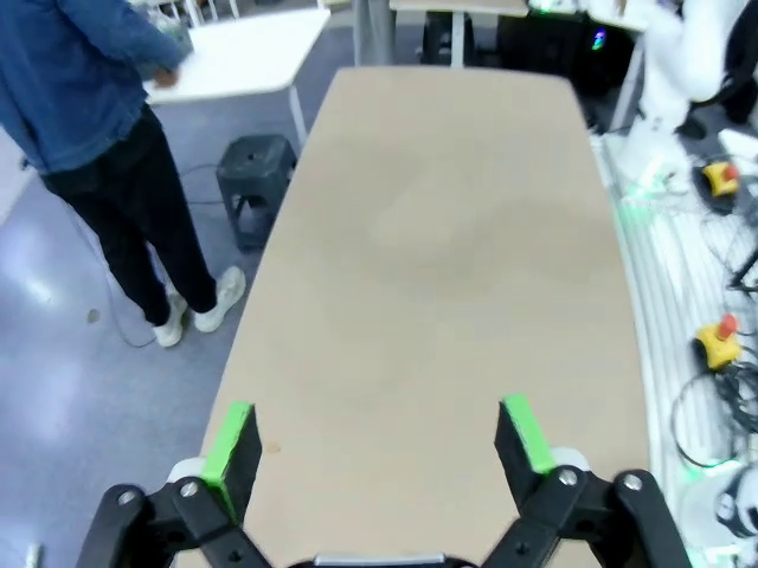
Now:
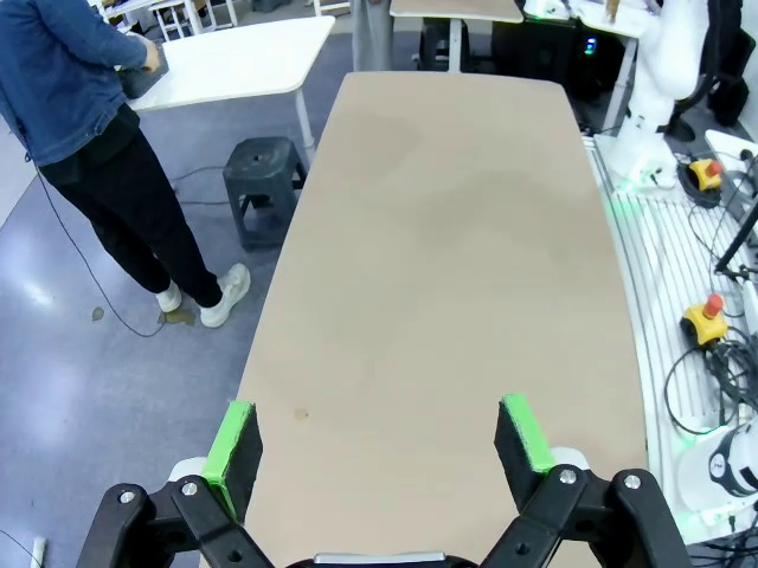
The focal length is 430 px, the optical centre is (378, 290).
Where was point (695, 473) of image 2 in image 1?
[700, 510]
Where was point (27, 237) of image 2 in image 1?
[29, 232]
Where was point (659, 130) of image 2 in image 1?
[674, 132]
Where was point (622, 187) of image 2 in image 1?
[631, 193]
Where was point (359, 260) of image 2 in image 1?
[342, 278]
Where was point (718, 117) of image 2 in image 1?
[730, 115]
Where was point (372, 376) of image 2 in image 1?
[351, 409]
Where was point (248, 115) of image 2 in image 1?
[247, 111]
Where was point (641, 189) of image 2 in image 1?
[652, 195]
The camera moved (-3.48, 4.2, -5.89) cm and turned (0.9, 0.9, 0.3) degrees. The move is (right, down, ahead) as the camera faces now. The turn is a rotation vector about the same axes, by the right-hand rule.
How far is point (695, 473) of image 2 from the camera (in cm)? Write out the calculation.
In image 1: (700, 510)
Lens distortion: too large to triangulate
Estimated depth: about 53.3 cm
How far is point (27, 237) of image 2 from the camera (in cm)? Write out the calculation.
In image 1: (29, 232)
Lens distortion: too large to triangulate
Estimated depth: about 215.5 cm
